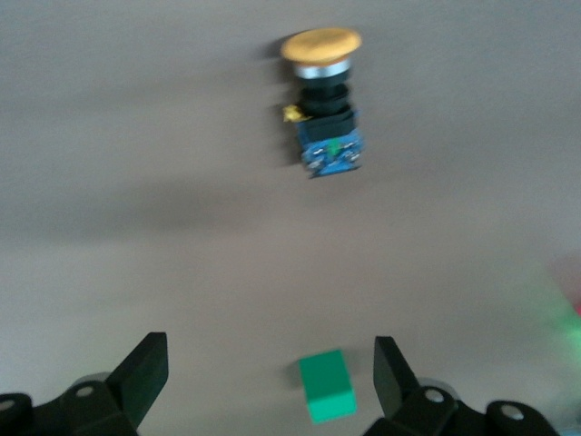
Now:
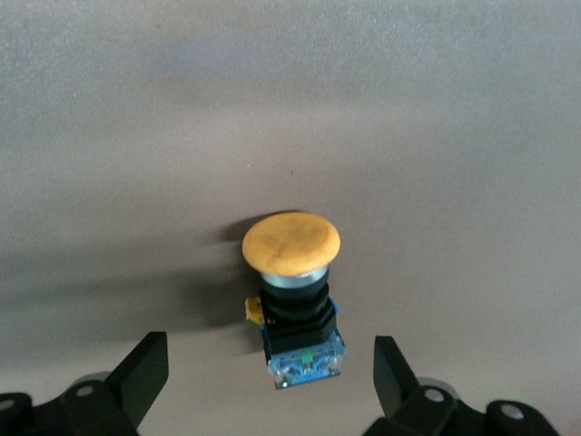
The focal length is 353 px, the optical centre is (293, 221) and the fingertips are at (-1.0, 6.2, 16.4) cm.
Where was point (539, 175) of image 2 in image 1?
out of view
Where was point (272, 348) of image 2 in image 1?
[307, 137]
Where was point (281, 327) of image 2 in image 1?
[314, 118]
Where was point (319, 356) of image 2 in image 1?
[345, 149]
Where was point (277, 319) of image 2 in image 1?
[311, 115]
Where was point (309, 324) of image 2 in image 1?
[336, 115]
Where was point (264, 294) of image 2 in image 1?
[301, 96]
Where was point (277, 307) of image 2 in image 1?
[311, 100]
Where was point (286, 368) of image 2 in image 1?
[318, 160]
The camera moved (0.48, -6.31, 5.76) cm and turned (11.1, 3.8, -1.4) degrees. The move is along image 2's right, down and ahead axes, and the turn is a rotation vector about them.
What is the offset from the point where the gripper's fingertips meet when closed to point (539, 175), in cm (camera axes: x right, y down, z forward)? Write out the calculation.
In image 1: out of view, so can't triangulate
Depth by eye ≈ 17.7 cm
Right of the camera ≈ 12.5 cm
Down from the camera ≈ -2.3 cm
Offset = (right, down, depth) - fingertips = (12.5, -2.3, 17.7) - (-1.0, 6.2, 16.4) = (13.5, -8.5, 1.3) cm
Between the fingers? no
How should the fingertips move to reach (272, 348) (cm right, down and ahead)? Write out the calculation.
In image 1: (307, 137)
Lens distortion: small
Without the rotation = (307, 137) rotated by (-11.1, -3.8, 1.4) degrees = (285, 207)
Shift in y = 207 - 348 = -141 px
Pixels from centre = 207 - 221 = -14 px
Depth = (focal length × move down - pixels from centre × move ahead) / shift = (353 × (-6.31) - (-14) × 5.76) / (-141) = (-2227.43 - (-80.64)) / (-141) = -2146.79 / (-141) = 15.2 cm
Right of the camera = (x - centre x) × depth / focal length = (272 - 293) × 15.2 / 353 = -0.9 cm
Down from the camera = (y - centre y) × depth / focal length = (348 - 221) × 15.2 / 353 = 5.5 cm
Offset = (right, down, depth) - fingertips = (-0.9, 5.5, 15.2) - (-1.0, 6.2, 16.4) = (0.1, -0.7, -1.2) cm
Between the fingers? yes
